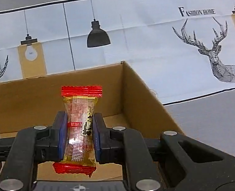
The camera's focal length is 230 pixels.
1. How far is the deer-print backrest cover seen at column 144, row 29 from me, looking through this camera, in cm? A rough figure will do.
57
2. nearer the camera? the spot at column 75, row 159 or the spot at column 213, row 3
spot at column 75, row 159
3. Estimate depth: the spot at column 19, row 44. [cm] A rough figure will do.
51
4. Figure out the depth difference between the spot at column 195, row 10 and the closer spot at column 143, row 115
[cm] A rough figure will do.
27
5. Tell me the distance between the deer-print backrest cover seen at column 144, row 29 and the spot at column 209, row 26. [cm] A rough figure will do.
20
6. From the camera, how far is the spot at column 211, row 79, in cm? A rough figure will do.
56
7. Say the depth of the spot at column 209, row 26. [cm] A rough figure will do.
60
